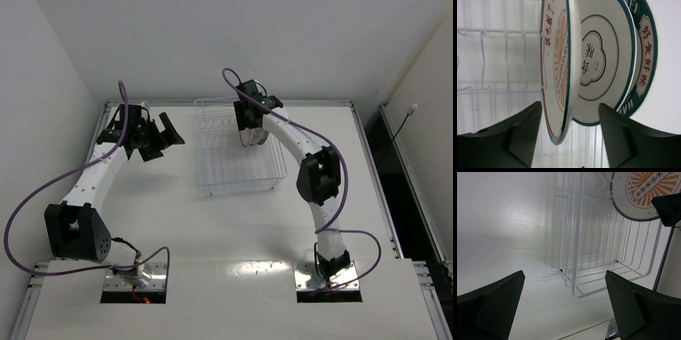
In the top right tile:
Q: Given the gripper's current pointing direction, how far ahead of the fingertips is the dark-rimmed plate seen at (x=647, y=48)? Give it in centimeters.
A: Close to 3.3 centimeters.
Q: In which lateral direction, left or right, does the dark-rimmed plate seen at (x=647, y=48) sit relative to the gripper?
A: Right, that's it.
